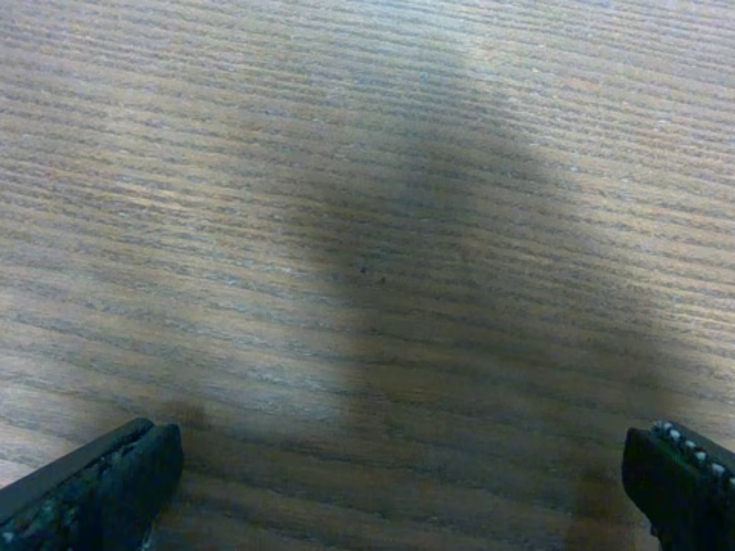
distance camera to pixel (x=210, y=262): 0.12 m
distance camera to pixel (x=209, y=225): 0.12 m
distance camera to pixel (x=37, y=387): 0.11 m
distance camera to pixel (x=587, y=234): 0.12 m
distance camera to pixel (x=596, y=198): 0.12 m
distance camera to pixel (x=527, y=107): 0.13 m
